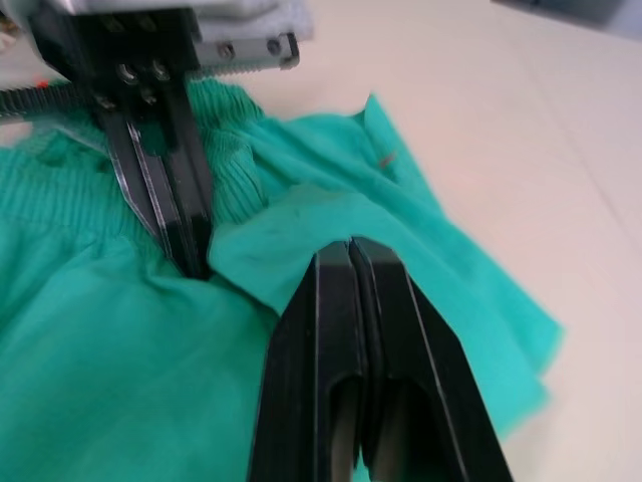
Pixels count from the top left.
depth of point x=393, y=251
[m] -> 0.082 m.
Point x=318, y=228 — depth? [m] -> 0.120 m.
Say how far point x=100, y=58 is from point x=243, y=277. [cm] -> 7.8 cm.
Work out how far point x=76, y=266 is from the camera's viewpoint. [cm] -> 12.5 cm.
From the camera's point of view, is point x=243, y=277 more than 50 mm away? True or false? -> True.
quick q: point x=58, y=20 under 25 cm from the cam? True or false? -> True.
